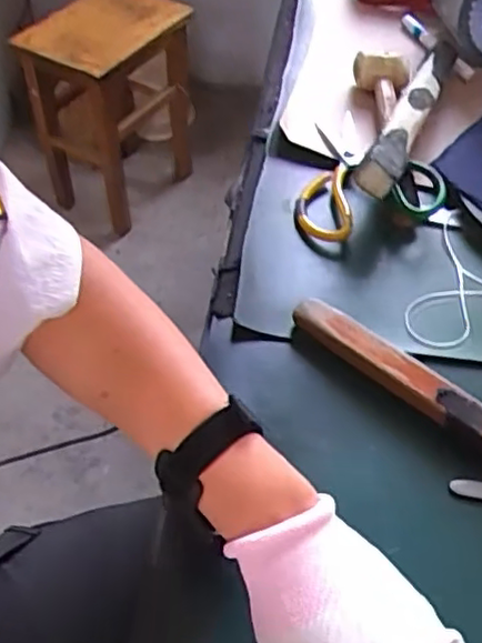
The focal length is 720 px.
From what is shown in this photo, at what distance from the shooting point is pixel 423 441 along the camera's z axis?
527 mm

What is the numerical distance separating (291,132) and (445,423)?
14.38 inches

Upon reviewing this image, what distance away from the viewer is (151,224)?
1.717 m

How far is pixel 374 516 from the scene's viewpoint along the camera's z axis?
49.4cm

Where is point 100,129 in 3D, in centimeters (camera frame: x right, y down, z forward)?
(-31.9, -43.6, 163.1)

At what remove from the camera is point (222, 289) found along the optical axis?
2.057ft

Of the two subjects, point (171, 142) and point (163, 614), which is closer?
point (163, 614)

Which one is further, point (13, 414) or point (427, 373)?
point (13, 414)

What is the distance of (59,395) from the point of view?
4.530ft

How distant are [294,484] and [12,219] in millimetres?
221

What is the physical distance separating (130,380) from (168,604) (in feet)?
0.528

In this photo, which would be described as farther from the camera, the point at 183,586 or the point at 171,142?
the point at 171,142

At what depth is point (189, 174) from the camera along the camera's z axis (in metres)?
1.860

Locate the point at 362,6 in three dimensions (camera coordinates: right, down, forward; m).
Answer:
(0.162, -0.419, 0.940)

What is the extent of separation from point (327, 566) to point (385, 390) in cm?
19.1

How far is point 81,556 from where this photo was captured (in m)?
0.608

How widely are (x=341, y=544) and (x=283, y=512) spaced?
0.038 meters

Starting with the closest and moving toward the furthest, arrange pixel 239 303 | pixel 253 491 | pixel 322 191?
pixel 253 491 → pixel 239 303 → pixel 322 191

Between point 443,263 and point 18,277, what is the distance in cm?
40.4

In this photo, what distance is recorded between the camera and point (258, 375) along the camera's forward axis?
563 mm

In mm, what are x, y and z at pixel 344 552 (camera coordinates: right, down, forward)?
(58, 129, 399)

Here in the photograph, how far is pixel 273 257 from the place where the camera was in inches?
25.44

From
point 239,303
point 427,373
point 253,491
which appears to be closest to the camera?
point 253,491
